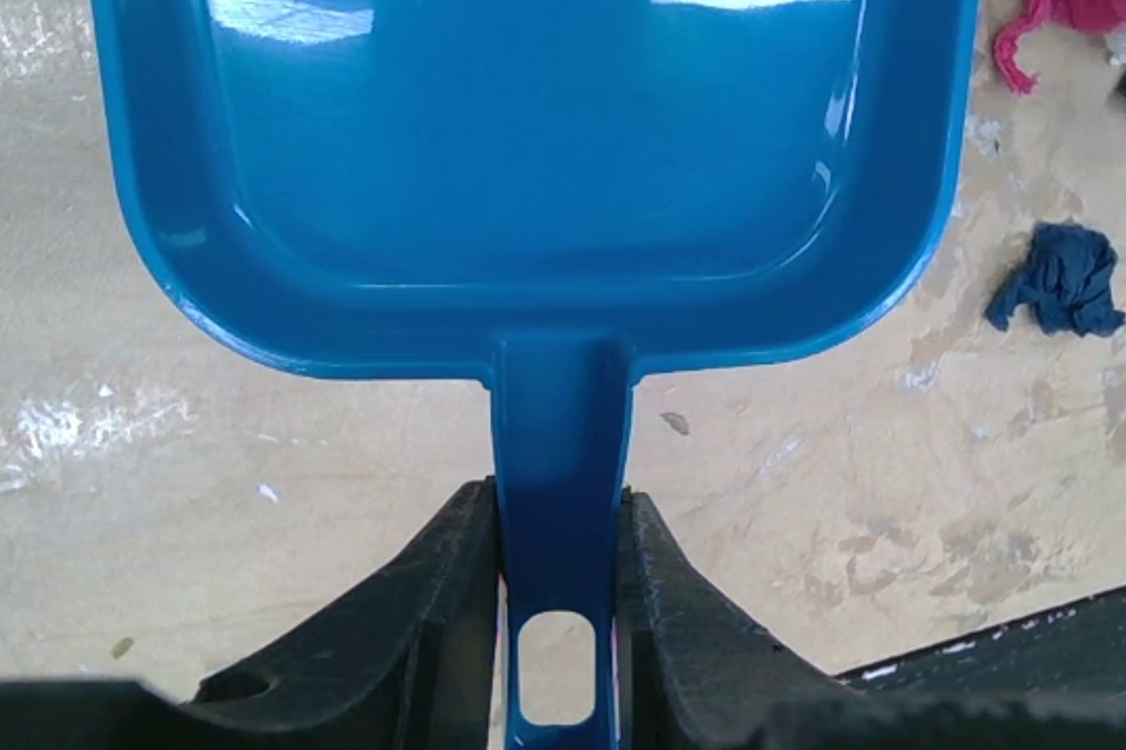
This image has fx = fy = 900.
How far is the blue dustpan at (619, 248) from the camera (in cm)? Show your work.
True size ≈ 11.1 cm
Edges: (139, 248), (932, 248)
Size in the image = 932 - 139 = 793 px
Depth = focal length * true size / size in the image = 900 * 11.1 / 793 = 12.6 cm
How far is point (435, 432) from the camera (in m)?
0.31
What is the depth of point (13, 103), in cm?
24.1
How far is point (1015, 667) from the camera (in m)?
0.45
